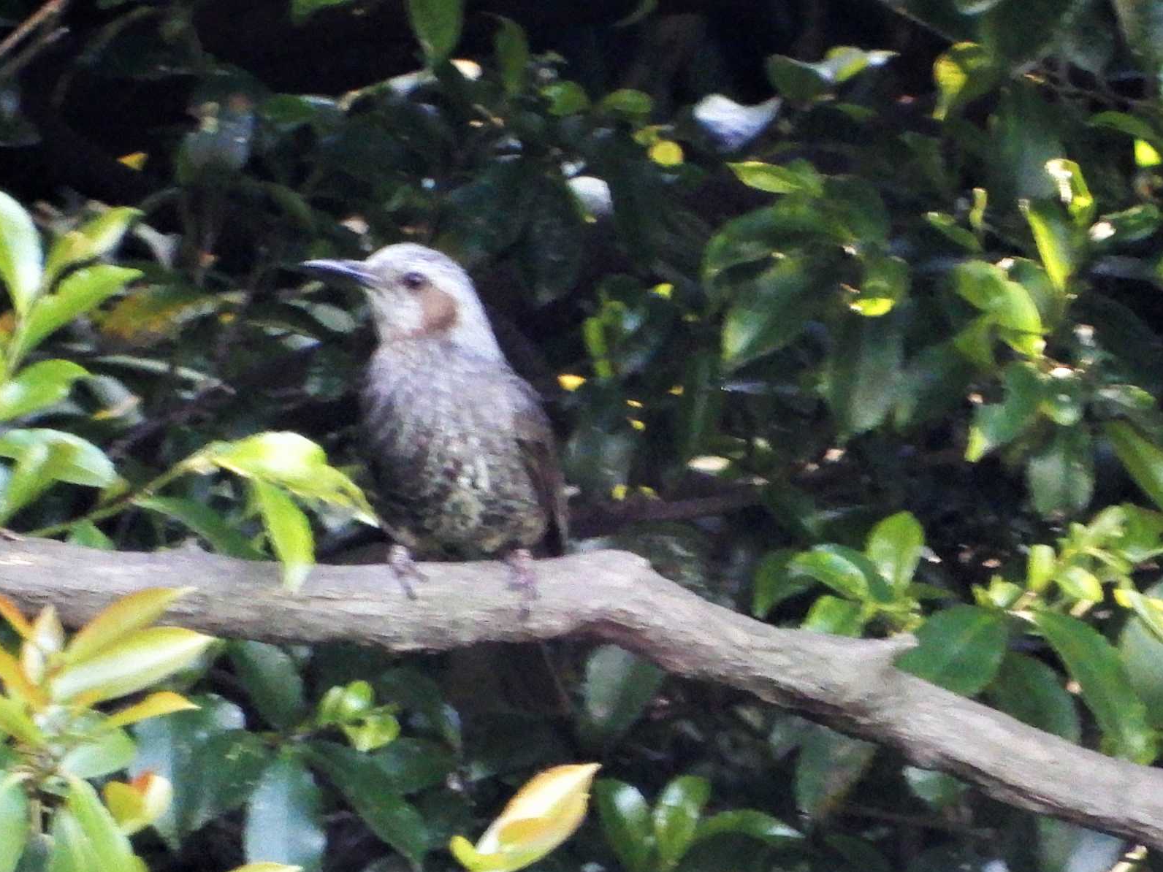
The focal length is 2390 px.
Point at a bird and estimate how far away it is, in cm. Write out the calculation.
Location: (455, 449)
Opposite edges: (397, 247), (535, 709)
Size in the image = √((535 - 397)² + (709 - 247)²) = 482 px
Actual size ≈ 25.9 cm
Depth = focal length × actual size / size in the image = 2390 × 25.9 / 482 = 128.4 cm
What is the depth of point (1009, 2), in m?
1.007
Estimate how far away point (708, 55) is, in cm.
129.3
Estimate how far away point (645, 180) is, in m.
1.173
